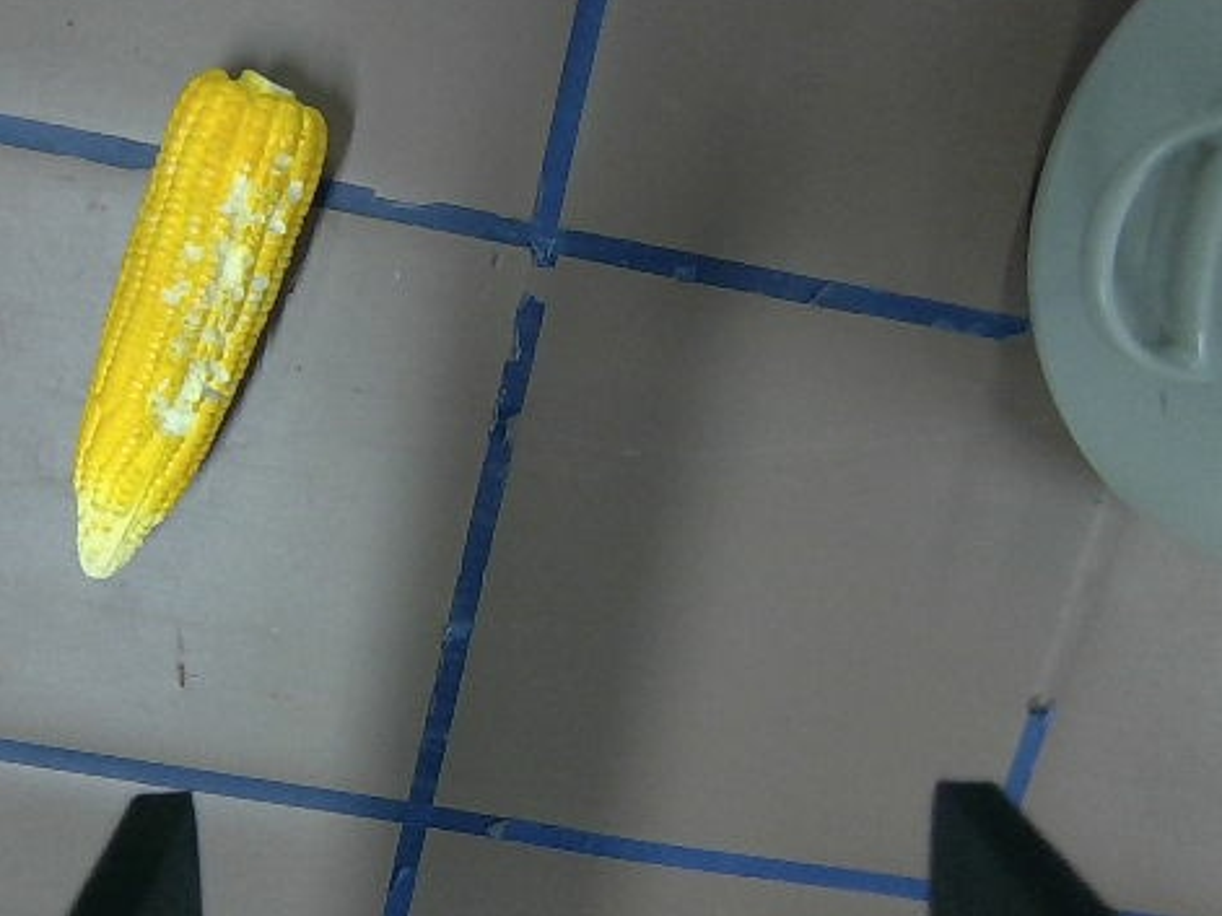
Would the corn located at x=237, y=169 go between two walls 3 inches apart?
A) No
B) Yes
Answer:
B
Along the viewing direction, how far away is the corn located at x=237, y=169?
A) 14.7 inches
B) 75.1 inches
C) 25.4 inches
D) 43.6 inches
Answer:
A
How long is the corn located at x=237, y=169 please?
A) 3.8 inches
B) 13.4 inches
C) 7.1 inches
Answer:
C
